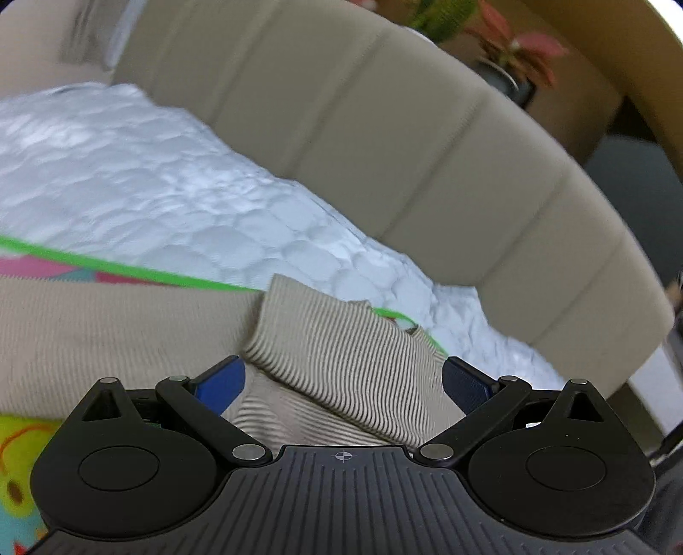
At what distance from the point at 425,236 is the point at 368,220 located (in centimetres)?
9.4

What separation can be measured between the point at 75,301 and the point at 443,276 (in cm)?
49.6

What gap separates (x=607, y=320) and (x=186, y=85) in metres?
0.931

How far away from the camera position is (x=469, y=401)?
11.0cm

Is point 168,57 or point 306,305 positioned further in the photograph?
point 168,57

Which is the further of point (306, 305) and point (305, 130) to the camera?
point (305, 130)

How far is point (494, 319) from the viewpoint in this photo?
52.7cm

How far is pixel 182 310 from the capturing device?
0.697 feet

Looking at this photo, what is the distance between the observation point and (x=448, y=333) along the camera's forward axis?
0.416 m

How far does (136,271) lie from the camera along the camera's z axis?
0.712ft

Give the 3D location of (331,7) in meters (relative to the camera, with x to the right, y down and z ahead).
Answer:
(-0.022, -0.435, 0.369)

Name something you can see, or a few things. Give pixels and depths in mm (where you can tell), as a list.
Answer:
- beige ribbed knit garment [128,342]
- padded beige headboard [384,128]: 439 mm
- white quilted cover [171,184]: 325 mm

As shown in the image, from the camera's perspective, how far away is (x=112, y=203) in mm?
250

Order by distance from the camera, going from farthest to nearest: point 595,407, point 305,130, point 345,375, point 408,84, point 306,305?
point 305,130
point 408,84
point 306,305
point 345,375
point 595,407

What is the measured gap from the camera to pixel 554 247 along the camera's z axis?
45.4cm

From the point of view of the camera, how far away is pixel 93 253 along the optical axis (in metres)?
0.202

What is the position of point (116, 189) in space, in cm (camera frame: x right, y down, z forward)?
(-24.2, -9.7, 26.5)

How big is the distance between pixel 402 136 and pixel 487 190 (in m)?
0.154
